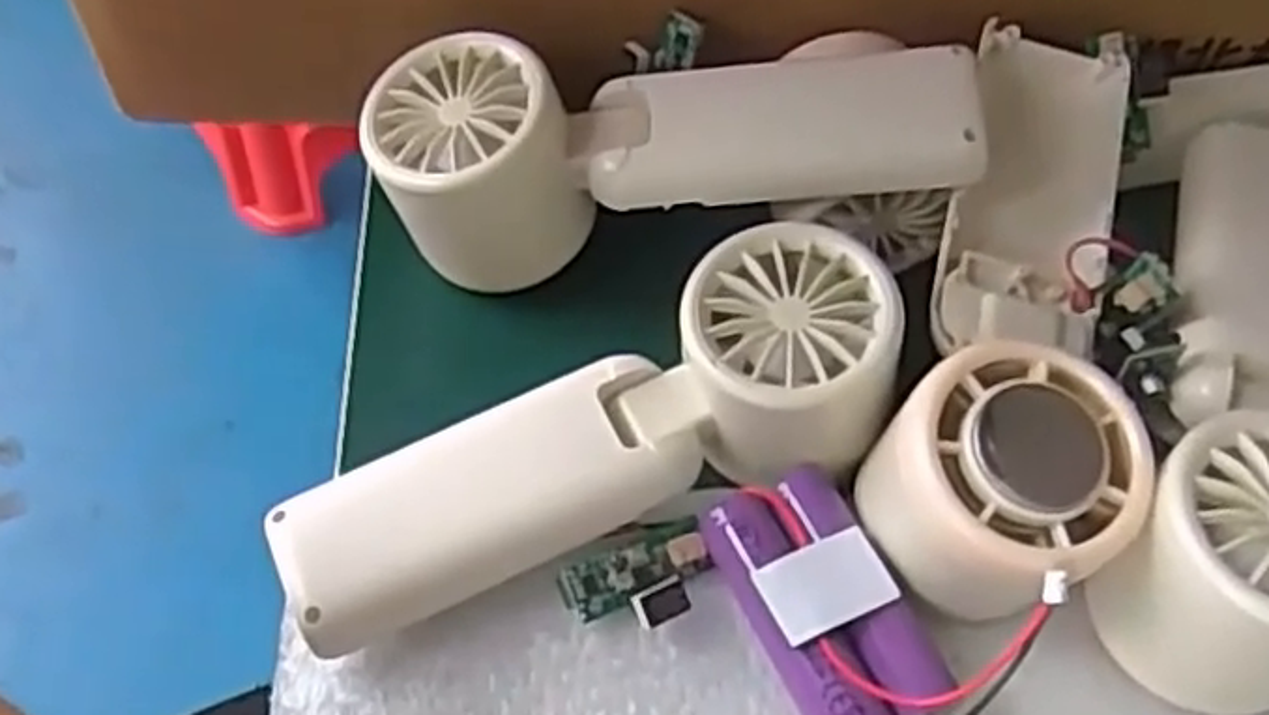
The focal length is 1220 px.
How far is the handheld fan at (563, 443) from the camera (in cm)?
31.0
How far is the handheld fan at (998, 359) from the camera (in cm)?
31.5
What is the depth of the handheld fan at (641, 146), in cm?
33.7
